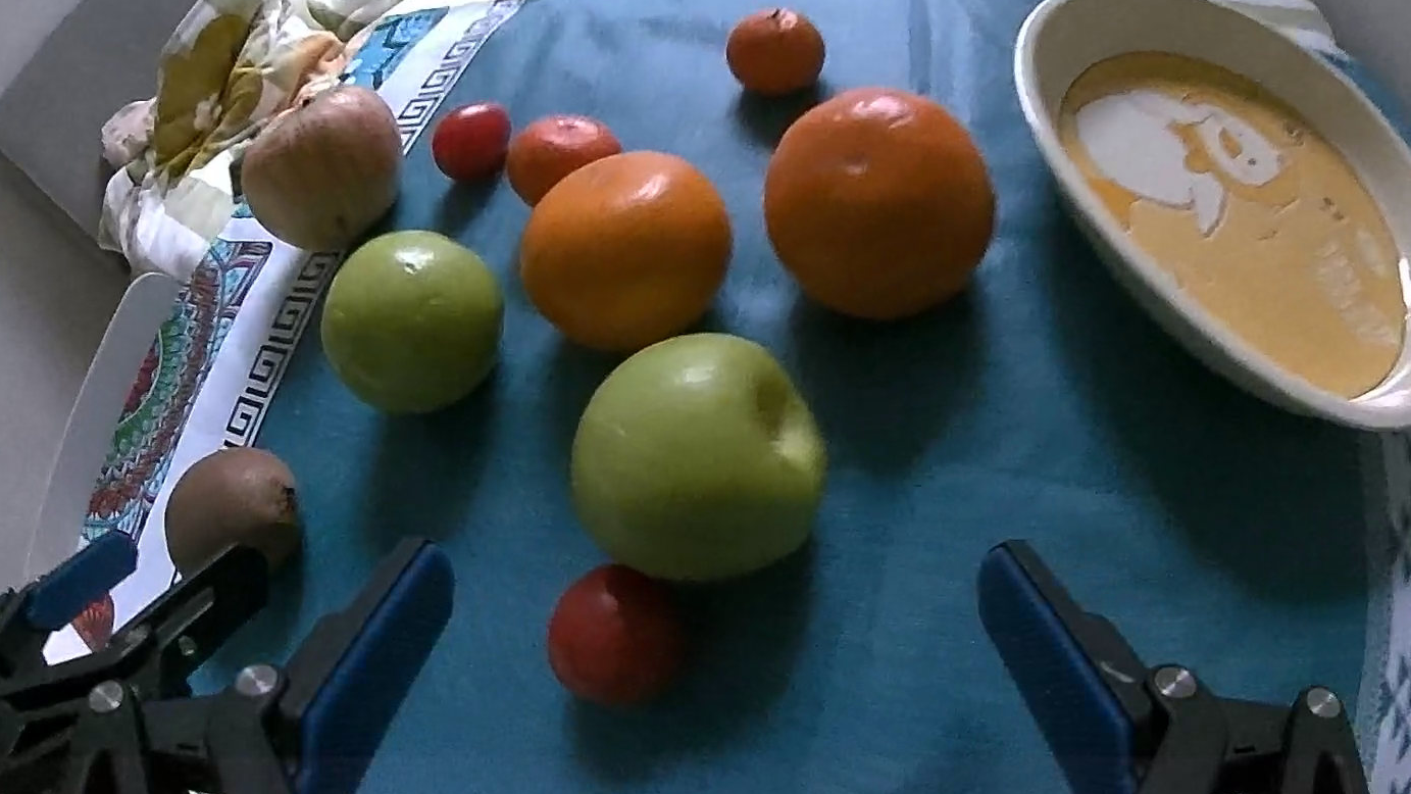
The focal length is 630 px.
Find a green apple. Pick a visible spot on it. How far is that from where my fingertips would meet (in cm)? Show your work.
Where the fingertips would meet: pixel (716, 539), depth: about 12.9 cm
Green apple: pixel (700, 461), depth: about 11.2 cm
Ahead = object depth - fingertip depth = 11.2 - 12.9 = -1.7 cm
Right of the fingertips: about -0.3 cm
Down from the fingertips: about -2.0 cm
Distance = sqrt(ahead^2 + right^2 + down^2) = sqrt((-1.7)^2 + (-0.3)^2 + (-2.0)^2) = 2.6 cm
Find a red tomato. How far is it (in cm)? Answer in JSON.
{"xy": [615, 627], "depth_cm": 12.1}
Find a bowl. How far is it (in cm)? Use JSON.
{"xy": [1092, 23], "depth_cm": 18.2}
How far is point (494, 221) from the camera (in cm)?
22.0
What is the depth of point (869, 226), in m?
0.136
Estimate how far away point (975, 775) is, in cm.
10.9
